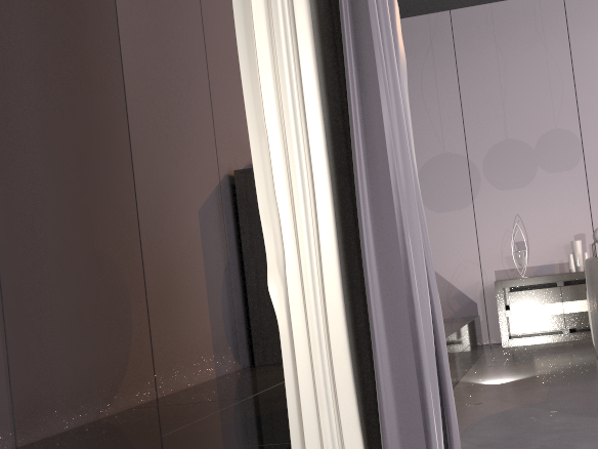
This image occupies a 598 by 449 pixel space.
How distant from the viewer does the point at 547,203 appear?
777 cm

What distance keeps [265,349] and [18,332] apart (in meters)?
2.08

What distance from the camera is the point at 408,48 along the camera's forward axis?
817cm

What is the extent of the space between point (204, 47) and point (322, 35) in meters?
2.49

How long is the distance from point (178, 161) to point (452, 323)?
2982 mm

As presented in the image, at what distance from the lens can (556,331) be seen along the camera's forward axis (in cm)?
761

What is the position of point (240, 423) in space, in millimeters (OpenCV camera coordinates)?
(-181, 617, 2823)

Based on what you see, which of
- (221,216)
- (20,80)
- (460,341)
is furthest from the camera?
(460,341)

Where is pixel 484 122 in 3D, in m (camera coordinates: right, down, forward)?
(1.65, -0.90, 7.95)

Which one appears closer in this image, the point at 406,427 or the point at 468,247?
the point at 406,427

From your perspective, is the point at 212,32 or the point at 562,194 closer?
the point at 212,32

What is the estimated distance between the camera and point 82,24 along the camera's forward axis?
3699mm

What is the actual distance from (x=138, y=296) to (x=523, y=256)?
452 centimetres

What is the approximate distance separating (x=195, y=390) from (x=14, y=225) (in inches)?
51.2

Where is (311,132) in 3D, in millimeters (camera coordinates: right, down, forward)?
(34, -239, 2373)

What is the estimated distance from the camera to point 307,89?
2382mm

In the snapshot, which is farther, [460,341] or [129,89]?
[460,341]

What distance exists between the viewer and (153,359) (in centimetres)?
390

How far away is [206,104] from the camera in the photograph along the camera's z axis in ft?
16.0

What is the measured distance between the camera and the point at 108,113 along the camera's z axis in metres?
3.81

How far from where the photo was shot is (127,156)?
3.92m

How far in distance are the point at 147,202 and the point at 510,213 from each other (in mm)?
4567

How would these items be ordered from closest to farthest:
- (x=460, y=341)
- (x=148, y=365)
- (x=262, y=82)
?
1. (x=262, y=82)
2. (x=148, y=365)
3. (x=460, y=341)
